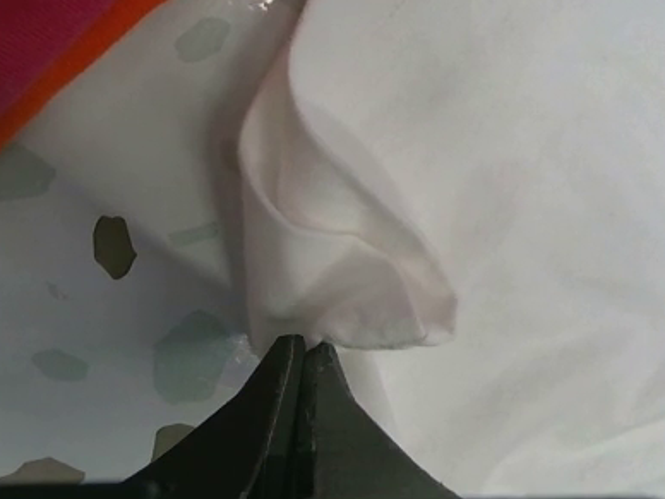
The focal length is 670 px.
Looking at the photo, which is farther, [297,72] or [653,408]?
[653,408]

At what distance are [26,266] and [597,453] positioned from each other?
17.5 centimetres

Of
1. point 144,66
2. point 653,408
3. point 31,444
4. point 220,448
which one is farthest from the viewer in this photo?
point 653,408

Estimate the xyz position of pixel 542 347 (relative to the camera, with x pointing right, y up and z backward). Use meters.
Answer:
(0.059, -0.027, -0.187)

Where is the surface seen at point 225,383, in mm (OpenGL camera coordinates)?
(-25, -32, -159)

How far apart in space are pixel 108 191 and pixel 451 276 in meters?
0.085

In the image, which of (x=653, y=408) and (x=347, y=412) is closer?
(x=347, y=412)

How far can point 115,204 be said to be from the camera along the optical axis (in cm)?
13.6

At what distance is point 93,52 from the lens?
110 millimetres

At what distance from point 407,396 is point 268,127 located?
8.3 cm

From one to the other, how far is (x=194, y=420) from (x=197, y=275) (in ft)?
0.124

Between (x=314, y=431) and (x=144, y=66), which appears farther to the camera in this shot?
(x=144, y=66)

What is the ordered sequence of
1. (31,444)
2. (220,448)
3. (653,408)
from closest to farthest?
(220,448)
(31,444)
(653,408)

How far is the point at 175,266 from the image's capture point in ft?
0.475

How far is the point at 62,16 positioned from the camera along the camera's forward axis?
8.3 centimetres

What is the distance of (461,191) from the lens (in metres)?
0.161

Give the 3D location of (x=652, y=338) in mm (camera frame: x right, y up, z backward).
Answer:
(97, -27, -200)

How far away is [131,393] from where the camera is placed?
0.500ft

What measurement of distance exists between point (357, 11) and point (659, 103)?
0.285ft

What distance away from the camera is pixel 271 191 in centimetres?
14.4

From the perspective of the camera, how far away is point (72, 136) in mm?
129

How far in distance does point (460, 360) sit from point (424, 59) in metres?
0.081

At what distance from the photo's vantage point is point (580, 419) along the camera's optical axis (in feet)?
0.655
